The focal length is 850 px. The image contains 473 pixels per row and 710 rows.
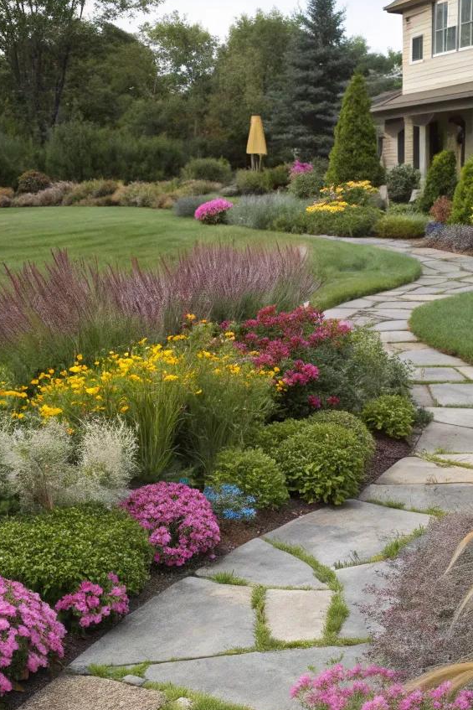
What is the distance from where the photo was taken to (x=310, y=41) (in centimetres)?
3095

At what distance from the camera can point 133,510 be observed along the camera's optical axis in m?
4.04

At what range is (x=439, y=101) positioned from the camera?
21282 millimetres

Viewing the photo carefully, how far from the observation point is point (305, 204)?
1992 cm

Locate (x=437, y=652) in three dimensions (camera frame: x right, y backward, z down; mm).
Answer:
(646, -2640, 958)

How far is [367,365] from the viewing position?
20.0 ft

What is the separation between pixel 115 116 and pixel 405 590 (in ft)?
125

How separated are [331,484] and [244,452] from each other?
0.51m

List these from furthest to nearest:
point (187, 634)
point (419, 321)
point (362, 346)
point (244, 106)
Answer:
point (244, 106) > point (419, 321) > point (362, 346) > point (187, 634)

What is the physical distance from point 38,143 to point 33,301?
27567mm

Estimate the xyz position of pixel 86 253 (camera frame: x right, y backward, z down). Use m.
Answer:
(-2.31, -13.69, -1.55)

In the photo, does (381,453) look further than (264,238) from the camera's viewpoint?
No

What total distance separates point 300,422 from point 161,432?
3.54 ft

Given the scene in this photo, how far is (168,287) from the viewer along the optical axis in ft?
21.2

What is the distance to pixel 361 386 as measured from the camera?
233 inches

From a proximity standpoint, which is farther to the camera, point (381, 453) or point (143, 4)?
point (143, 4)

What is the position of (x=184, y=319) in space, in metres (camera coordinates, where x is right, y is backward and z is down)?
(-0.37, -6.35, -0.25)

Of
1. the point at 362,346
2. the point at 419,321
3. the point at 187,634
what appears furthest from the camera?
the point at 419,321

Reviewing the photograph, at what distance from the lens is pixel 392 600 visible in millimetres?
3212

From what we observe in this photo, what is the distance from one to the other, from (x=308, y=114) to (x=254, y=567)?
29.1 m

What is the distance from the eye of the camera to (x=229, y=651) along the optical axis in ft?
9.86

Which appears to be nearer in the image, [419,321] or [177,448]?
[177,448]

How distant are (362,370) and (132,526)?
108 inches
